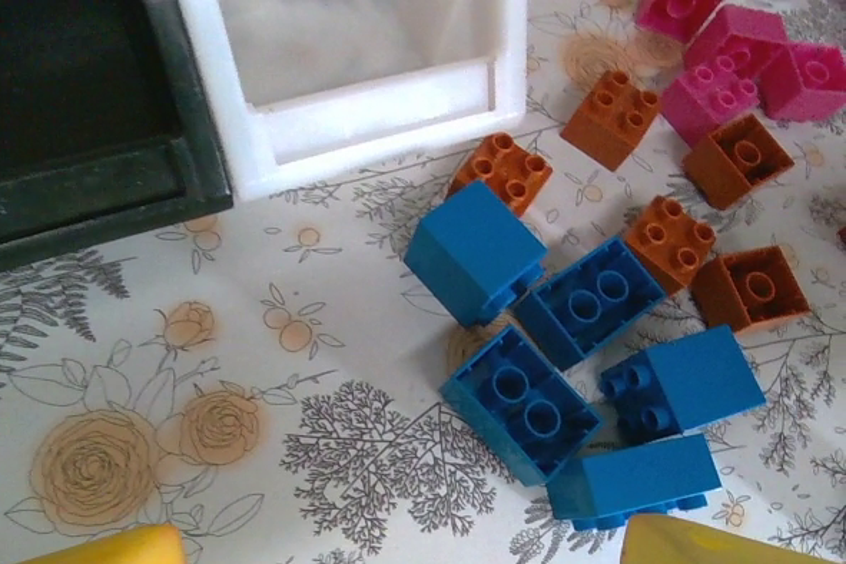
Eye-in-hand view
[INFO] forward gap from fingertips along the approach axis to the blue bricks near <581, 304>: 131 mm
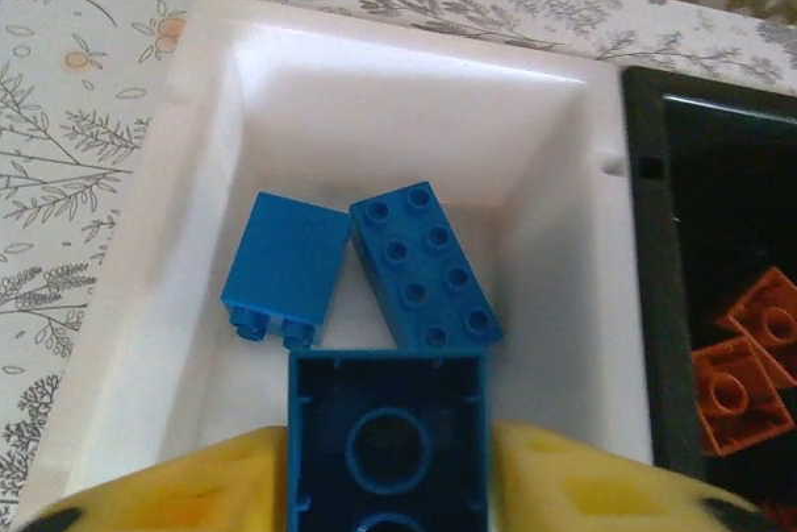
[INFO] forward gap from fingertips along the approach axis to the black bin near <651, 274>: 39 mm
